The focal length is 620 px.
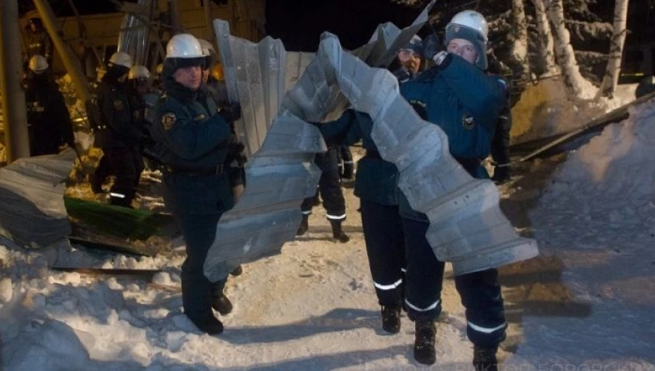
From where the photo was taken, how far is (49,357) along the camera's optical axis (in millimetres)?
3403

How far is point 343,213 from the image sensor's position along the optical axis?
6699 mm

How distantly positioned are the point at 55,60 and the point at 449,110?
17394mm

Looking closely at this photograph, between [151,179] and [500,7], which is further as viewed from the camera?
[500,7]

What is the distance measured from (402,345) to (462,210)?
1371 millimetres

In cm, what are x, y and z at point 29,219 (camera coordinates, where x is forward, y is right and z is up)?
(529, -255, -29)

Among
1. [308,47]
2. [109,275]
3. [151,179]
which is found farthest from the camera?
[308,47]

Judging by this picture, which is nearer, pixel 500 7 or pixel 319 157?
pixel 319 157

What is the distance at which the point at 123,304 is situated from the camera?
437cm

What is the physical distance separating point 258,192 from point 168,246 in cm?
297

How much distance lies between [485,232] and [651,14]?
88.5 feet

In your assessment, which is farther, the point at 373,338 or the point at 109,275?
the point at 109,275

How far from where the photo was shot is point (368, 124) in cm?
395

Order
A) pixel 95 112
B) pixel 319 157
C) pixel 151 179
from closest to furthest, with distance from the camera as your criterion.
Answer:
pixel 319 157 → pixel 95 112 → pixel 151 179

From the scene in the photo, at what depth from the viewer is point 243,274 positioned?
18.3 feet

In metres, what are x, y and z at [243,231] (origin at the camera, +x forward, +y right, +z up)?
(3.69, -0.50, -0.27)

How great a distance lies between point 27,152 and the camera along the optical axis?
7249mm

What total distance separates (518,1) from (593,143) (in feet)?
27.3

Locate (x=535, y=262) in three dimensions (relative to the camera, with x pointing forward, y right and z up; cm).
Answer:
(570, 188, -70)

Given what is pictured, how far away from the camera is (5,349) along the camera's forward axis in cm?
347

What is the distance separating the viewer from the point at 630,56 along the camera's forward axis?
27.4 m

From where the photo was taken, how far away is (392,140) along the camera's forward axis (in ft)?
10.7

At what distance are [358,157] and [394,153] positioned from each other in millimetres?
9418
